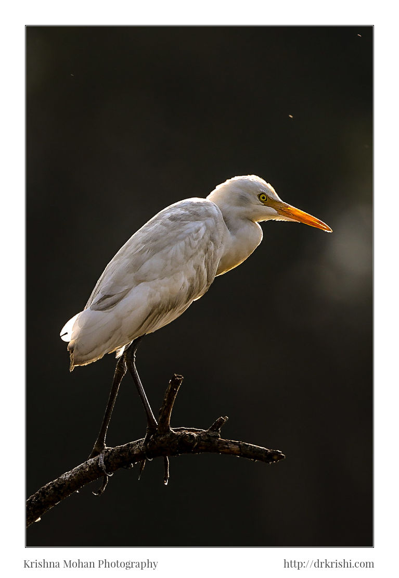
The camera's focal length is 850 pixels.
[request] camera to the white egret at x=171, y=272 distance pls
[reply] 88.4 cm
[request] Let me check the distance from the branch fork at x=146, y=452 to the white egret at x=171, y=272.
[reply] 19.2 cm
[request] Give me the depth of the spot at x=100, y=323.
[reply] 83.7 cm
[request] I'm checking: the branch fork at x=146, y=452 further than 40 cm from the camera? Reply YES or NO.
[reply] YES
